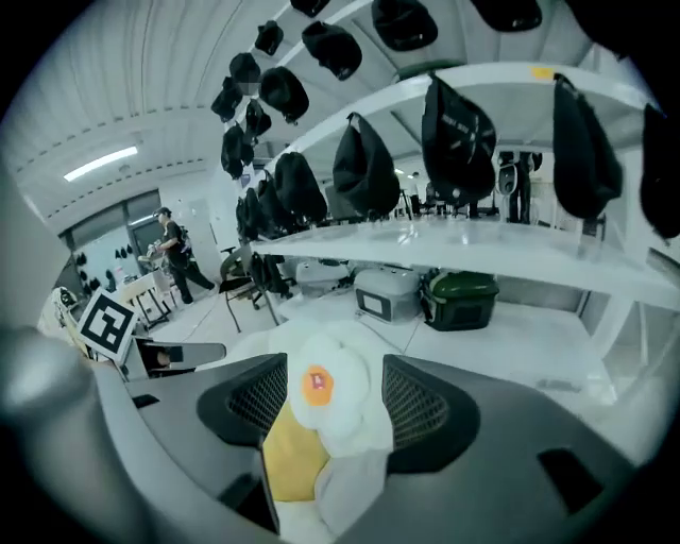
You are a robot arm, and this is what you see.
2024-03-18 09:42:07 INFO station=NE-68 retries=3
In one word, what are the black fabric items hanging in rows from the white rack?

Caps

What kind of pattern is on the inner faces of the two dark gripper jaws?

They have a criss-cross mesh pattern.

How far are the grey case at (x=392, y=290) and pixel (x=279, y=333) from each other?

53.8cm

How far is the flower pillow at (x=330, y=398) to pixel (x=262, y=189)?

77.6cm

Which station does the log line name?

The log line names station NE-68.

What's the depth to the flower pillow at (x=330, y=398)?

36.8cm

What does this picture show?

A fisheye view from a gripper shows a soft plush item between its jaws, with rows of black caps hanging from white racks and a person walking in the background.

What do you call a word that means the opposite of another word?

An antonym

